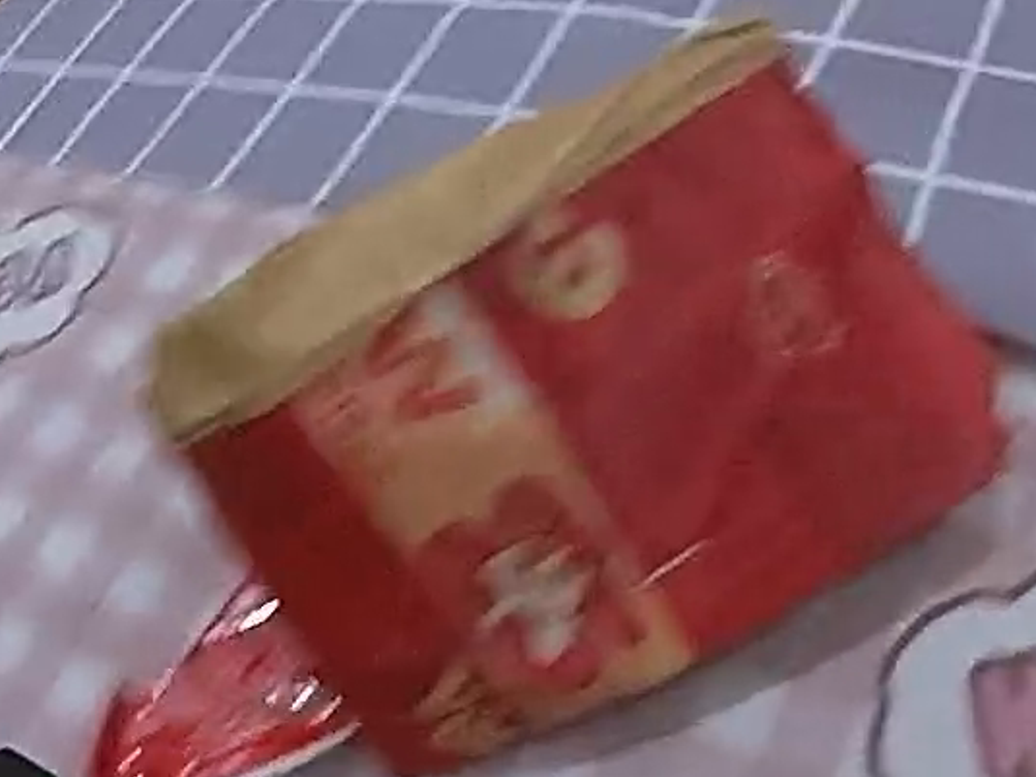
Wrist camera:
Would the gripper, opening to 26 centimeters, be wide enough for the bag at (612, 400)?
a. No
b. Yes

b

Image-space vertical direction needed to move the wrapper onto the bag at (612, 400): up or down?
a. up
b. down

a

The wrapper is the target. Which way does the bag at (612, 400) have to move in the image to reach it, right or left?
a. left
b. right

a

